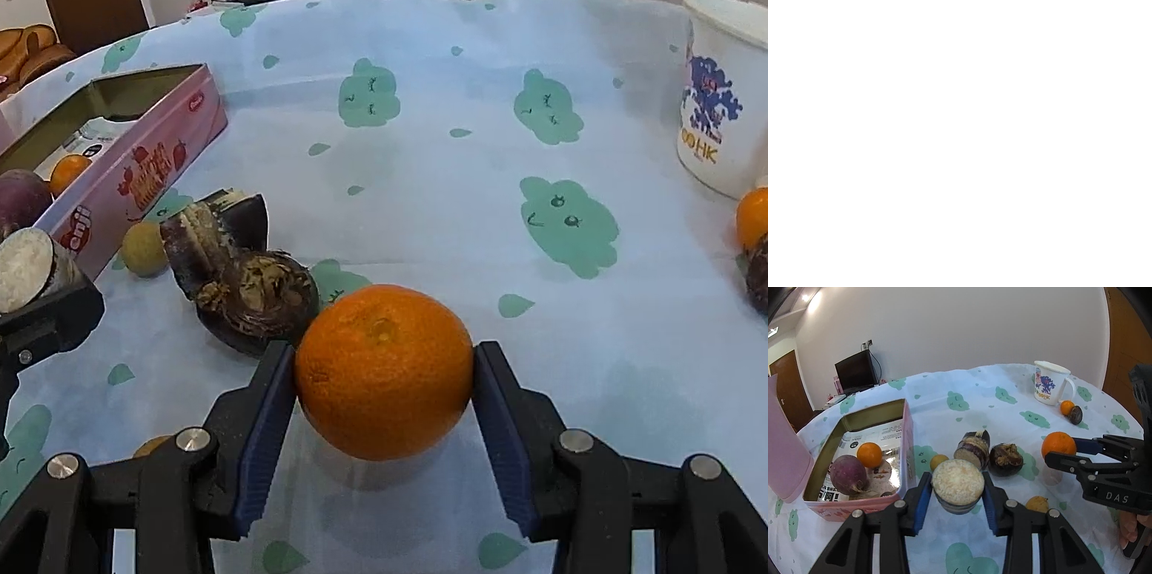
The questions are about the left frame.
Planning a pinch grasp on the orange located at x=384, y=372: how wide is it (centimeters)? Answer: 4.4cm or so.
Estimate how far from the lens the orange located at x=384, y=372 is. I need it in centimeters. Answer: Maybe 10.0cm.
